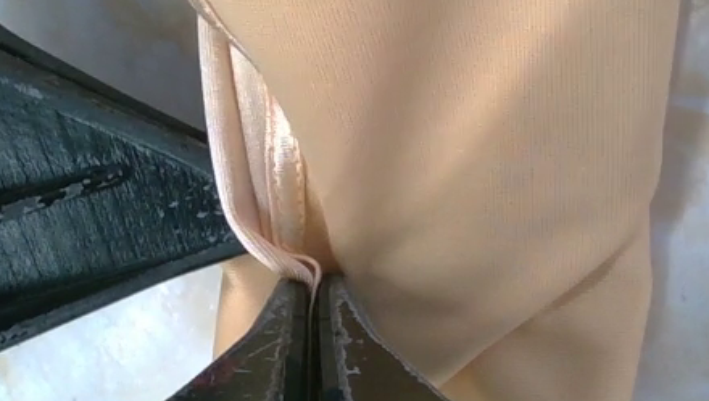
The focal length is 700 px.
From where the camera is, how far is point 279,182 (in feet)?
0.434

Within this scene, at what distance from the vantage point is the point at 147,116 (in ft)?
0.450

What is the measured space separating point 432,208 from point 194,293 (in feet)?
0.284

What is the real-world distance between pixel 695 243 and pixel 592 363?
2.6cm

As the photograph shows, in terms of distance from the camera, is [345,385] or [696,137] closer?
[345,385]

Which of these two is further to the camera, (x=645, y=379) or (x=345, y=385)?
(x=645, y=379)

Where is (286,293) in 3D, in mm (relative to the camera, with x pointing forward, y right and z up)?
(128, -13, -17)

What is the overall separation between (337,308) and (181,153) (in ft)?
0.145

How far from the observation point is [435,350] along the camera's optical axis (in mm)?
127

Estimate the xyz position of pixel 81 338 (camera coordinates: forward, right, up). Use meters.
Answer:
(0.209, -0.083, -0.042)

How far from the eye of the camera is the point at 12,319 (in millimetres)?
132

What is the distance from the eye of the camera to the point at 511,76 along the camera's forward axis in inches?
4.12

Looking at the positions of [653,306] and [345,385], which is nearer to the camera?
[345,385]

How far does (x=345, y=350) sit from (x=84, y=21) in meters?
0.118

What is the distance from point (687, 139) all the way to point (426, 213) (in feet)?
0.143

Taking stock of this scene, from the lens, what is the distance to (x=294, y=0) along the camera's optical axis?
0.107 metres

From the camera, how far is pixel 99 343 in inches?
8.10

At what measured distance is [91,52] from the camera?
0.569 feet

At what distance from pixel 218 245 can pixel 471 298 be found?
0.053 m

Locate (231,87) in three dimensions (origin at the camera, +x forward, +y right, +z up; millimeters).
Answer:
(134, -24, 22)

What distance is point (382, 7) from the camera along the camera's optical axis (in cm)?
10.6
